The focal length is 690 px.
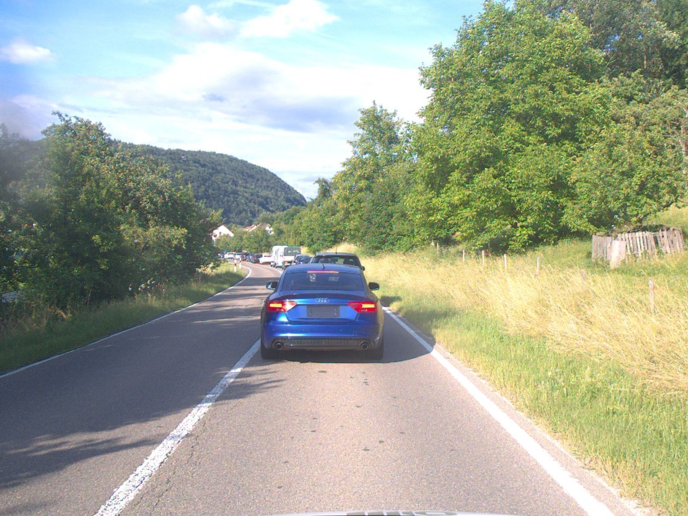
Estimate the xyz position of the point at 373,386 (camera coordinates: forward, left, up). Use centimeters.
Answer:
(825, -34, -145)

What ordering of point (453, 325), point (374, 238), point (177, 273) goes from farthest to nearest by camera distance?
point (374, 238)
point (177, 273)
point (453, 325)

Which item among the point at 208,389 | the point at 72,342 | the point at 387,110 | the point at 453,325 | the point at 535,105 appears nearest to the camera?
the point at 208,389

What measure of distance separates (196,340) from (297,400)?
554cm

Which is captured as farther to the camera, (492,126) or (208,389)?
(492,126)

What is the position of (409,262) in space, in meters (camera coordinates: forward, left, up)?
(42.48, -4.01, -0.24)

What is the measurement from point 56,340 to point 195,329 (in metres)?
3.36

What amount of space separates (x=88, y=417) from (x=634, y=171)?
19.7 metres

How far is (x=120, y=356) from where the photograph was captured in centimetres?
1066

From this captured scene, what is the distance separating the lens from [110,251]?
20119mm

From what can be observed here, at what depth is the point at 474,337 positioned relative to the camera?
12.1 meters

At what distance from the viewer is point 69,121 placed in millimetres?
33623

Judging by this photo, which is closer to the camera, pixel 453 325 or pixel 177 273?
pixel 453 325

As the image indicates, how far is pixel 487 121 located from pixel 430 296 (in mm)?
12744

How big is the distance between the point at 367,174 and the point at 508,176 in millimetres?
34075

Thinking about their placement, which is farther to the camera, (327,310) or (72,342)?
(72,342)

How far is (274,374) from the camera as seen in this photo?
9.04 metres

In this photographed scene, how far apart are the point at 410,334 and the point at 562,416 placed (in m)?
7.49

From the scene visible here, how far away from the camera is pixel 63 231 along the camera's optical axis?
20.0m

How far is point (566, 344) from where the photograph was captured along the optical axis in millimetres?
10709

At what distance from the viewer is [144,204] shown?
28923 millimetres

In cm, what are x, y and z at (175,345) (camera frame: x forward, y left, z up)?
(1190, 287, -141)

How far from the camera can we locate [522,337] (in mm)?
11802
